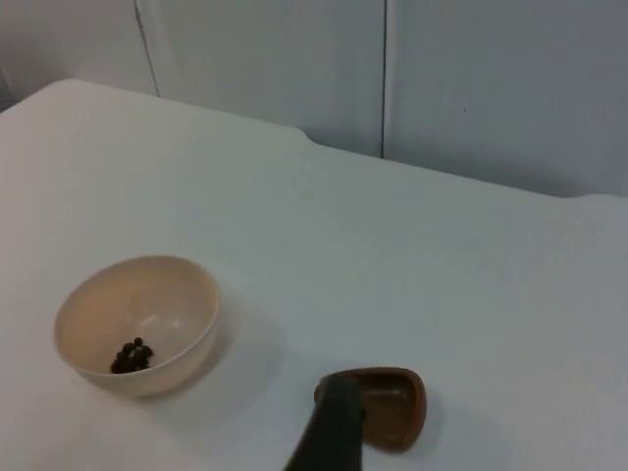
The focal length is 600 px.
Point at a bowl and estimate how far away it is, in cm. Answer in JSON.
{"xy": [162, 299], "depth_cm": 60.5}
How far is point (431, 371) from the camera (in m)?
0.551
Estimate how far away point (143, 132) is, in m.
0.912
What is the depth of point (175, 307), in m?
0.605
